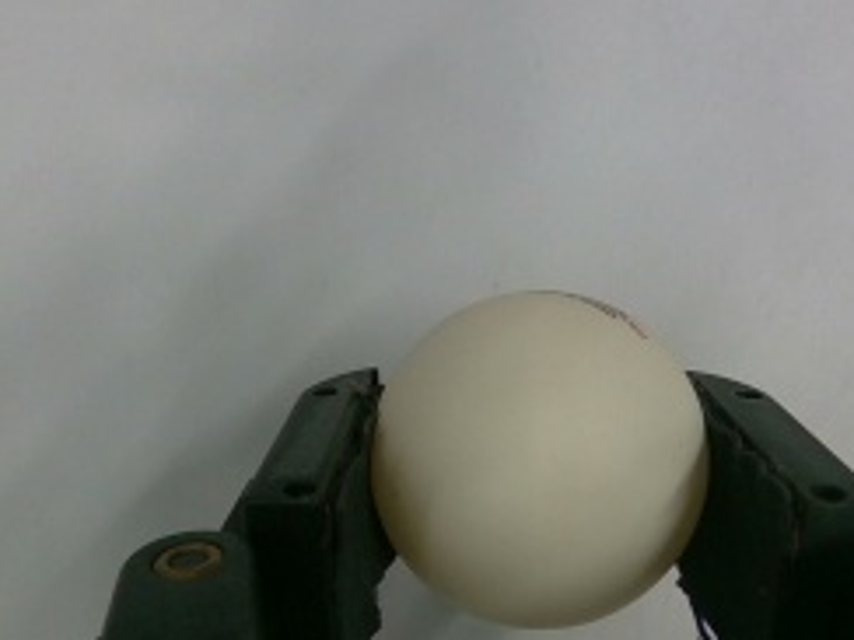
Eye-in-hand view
The physical width of the white ping-pong ball comes out to 3.4 cm.
The white ping-pong ball sits 6.9 cm from the camera.
